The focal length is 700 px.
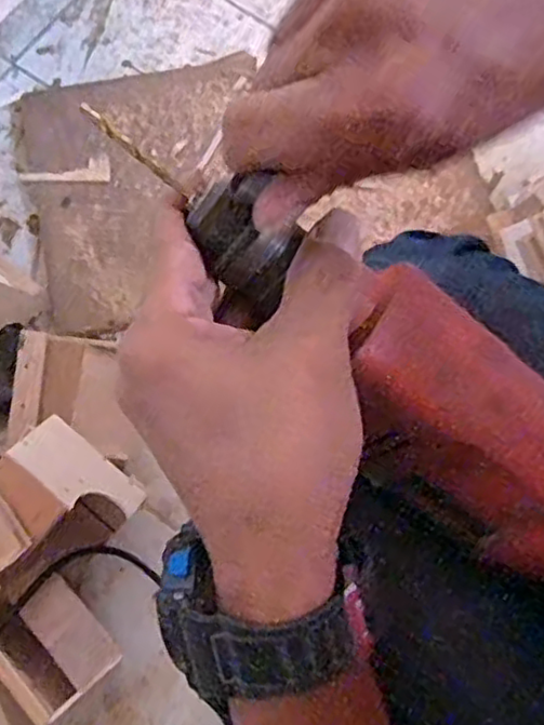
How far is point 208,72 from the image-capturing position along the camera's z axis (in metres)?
0.764

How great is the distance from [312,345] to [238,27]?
2.307 ft

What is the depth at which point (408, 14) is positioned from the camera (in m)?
0.179

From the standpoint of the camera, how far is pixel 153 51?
2.587 feet

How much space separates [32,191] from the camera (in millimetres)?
685

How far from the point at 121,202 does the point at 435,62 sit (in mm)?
550

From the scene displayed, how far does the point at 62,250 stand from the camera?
66.9 centimetres

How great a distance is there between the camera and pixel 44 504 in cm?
49.0

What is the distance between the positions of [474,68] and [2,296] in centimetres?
47.8

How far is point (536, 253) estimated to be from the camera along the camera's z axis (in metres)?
0.680

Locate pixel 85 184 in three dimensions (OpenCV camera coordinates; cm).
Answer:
(-19.3, -17.8, 69.2)

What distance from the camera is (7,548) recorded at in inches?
19.29

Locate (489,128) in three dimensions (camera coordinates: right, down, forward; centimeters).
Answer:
(5.4, -6.1, 19.8)

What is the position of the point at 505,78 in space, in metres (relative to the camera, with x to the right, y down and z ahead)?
(0.056, -0.072, 0.193)

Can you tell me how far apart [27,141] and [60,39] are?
0.459 ft

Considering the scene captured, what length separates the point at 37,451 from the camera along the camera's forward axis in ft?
1.672
